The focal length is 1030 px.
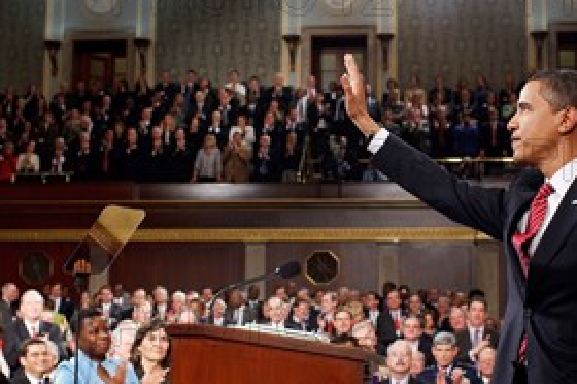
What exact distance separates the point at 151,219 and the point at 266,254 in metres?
1.68

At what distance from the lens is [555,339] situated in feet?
7.28

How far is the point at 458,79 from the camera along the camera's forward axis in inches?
702

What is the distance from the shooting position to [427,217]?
1416 centimetres

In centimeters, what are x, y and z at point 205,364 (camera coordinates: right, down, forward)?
(-31, 64, 382)

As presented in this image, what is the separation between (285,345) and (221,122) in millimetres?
11531

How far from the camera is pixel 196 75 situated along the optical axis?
18.3m

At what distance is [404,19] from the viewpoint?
18.2m

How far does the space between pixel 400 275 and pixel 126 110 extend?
4965mm

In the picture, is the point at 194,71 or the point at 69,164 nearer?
the point at 69,164

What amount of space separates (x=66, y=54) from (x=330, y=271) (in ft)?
24.5

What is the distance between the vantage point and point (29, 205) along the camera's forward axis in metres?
14.6

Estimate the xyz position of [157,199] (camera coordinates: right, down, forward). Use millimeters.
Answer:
(-1821, 102, 14401)

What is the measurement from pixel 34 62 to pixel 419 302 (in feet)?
33.9

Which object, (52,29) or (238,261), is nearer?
(238,261)

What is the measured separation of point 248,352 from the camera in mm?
3808

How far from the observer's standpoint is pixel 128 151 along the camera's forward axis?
48.1ft

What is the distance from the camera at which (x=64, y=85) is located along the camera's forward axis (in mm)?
18666

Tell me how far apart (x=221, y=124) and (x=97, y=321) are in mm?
9747

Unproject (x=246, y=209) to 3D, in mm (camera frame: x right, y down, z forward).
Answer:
(-586, 245, 14352)

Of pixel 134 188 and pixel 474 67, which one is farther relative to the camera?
pixel 474 67
